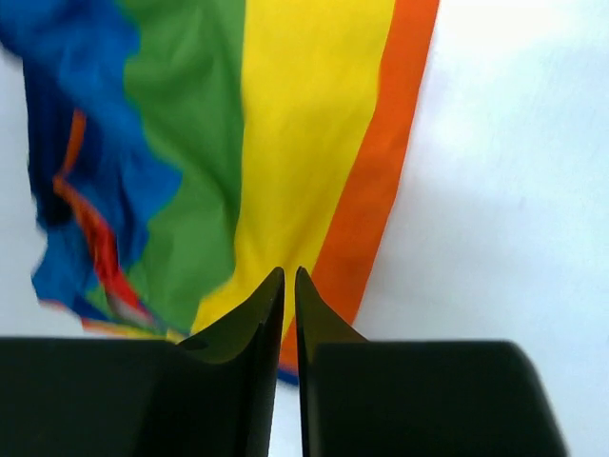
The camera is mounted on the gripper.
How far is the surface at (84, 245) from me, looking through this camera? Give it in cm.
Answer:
25.5
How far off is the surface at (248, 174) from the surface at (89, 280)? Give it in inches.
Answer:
5.8
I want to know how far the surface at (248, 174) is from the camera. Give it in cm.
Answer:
21.7
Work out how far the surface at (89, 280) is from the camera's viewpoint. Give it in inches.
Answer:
10.4
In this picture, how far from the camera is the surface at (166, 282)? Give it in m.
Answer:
0.242
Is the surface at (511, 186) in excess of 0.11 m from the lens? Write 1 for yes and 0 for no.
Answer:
1
